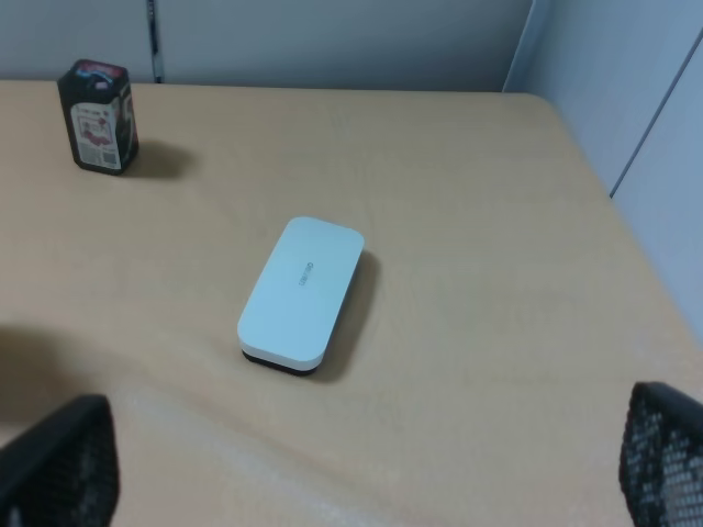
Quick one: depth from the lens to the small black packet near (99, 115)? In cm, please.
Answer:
51.3 cm.
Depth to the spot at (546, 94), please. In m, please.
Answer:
0.734 m.
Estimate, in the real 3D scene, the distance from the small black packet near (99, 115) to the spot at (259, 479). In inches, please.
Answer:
11.9 in.
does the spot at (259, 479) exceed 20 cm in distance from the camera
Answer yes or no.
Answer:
Yes.
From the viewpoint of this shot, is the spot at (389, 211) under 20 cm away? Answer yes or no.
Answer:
No.
